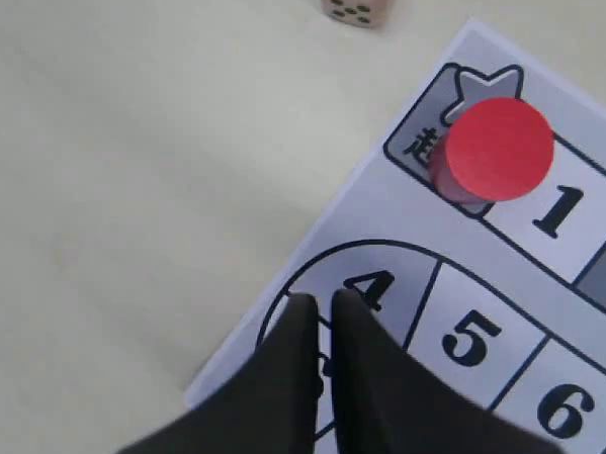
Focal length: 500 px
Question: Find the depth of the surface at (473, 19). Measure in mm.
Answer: 214 mm

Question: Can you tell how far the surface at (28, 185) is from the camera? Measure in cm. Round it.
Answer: 24 cm

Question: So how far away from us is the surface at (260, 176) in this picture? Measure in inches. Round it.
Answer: 9 in

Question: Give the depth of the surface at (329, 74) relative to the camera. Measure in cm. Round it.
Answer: 22 cm

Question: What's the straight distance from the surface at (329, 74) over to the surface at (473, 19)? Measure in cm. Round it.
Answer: 7 cm

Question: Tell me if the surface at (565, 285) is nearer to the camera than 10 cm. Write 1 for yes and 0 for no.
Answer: 0

